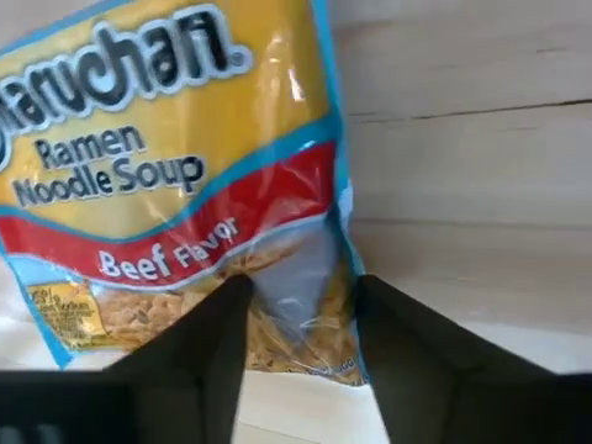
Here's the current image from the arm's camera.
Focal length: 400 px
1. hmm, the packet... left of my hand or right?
Left
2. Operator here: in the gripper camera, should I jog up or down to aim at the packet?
Up
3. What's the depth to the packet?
About 3.7 inches
